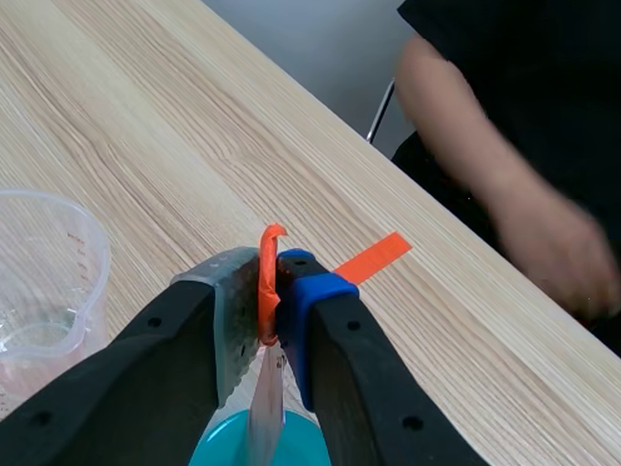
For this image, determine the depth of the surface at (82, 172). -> approximately 36.8 cm
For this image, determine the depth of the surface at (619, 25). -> approximately 47.4 cm
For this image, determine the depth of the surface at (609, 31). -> approximately 48.0 cm
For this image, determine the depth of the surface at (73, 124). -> approximately 39.8 cm
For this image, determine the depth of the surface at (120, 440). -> approximately 7.0 cm
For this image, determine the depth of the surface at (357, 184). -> approximately 43.0 cm
